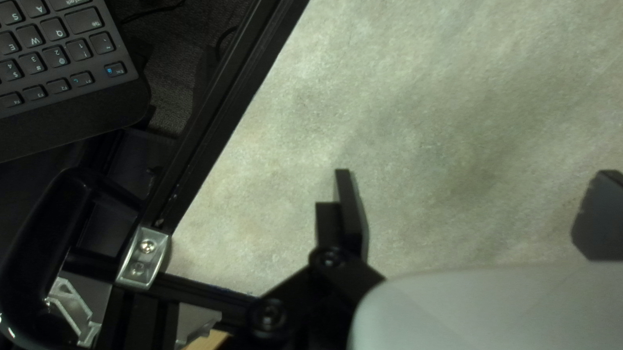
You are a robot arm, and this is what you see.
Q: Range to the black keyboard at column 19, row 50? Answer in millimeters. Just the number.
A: 309
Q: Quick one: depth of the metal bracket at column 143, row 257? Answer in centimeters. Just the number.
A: 23.7
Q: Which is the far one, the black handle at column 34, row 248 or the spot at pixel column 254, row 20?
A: black handle at column 34, row 248
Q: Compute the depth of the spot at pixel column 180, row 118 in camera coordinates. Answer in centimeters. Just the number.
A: 114.7
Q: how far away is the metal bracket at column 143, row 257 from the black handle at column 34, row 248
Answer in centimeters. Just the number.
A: 8.9
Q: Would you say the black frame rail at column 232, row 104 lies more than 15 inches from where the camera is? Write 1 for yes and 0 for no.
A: 0
